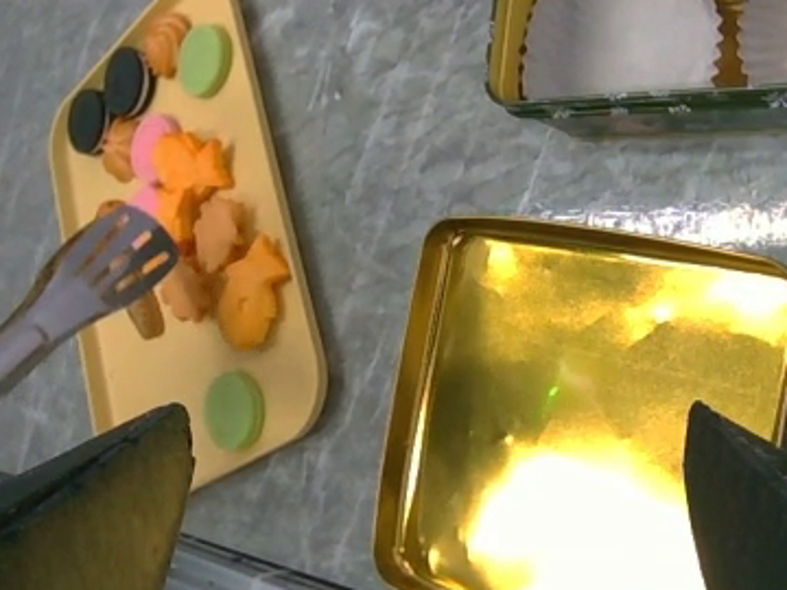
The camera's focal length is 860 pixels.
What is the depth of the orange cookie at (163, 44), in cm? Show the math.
Actual size ≈ 3.9 cm
Opposite edges: (154, 72), (173, 14)
Size in pixels = √((173 − 154)² + (72 − 14)²) = 61 px
Depth = focal length × actual size / size in pixels = 860 × 3.9 / 61 = 55.0 cm
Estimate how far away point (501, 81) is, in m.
0.33
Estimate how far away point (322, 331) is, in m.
0.46
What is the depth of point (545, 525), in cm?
36.3
